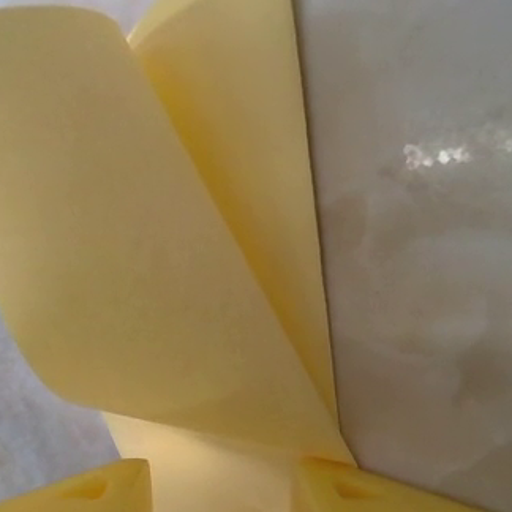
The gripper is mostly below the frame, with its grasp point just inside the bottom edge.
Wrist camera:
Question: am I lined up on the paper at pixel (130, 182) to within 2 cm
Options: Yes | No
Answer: No

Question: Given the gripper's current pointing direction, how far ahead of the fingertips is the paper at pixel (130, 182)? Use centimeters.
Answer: 0.8 cm

